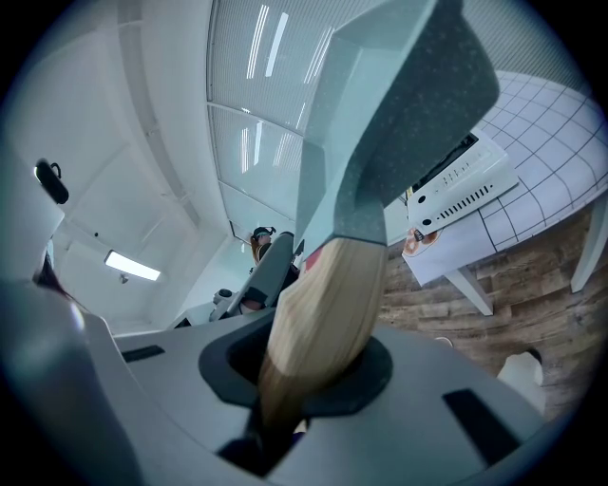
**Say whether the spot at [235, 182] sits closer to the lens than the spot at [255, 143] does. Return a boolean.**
false

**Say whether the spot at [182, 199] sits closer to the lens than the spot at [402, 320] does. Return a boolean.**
false

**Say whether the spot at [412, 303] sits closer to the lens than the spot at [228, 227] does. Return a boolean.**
true

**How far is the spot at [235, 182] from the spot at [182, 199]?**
~1.77 meters

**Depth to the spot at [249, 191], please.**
~1.80 meters

